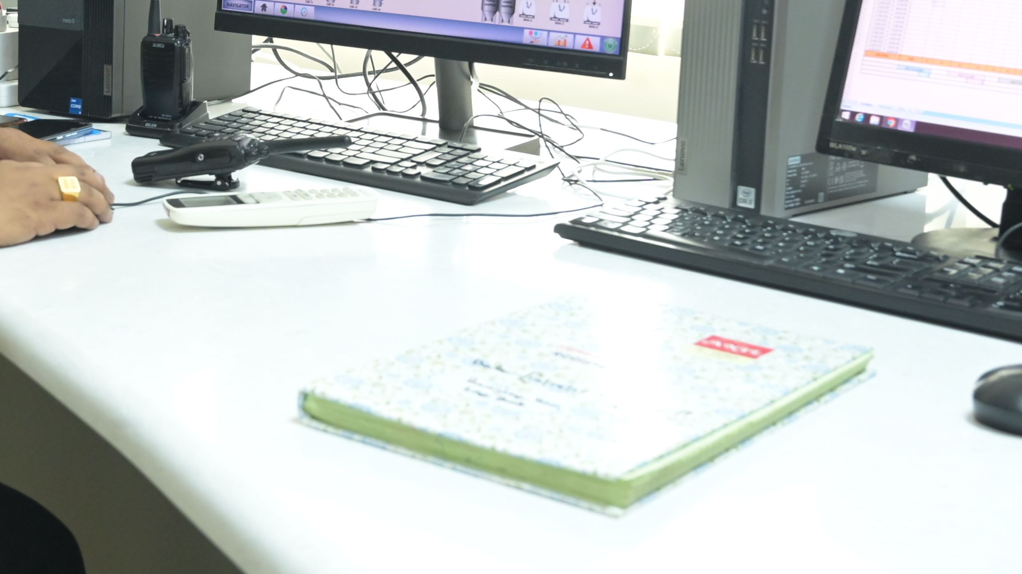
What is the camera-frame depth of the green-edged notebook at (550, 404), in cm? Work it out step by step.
Edges: (303, 408), (869, 351)
Physical span across the line of sight ~ 34.2 cm
Apparent span = sqrt((869 - 303)**2 + (408 - 351)**2) = 569 px
Focal length ~ 1790 px
Distance from the camera = focal length * physical span / apparent span = 1790 * 34.2 / 569 = 107.6 cm
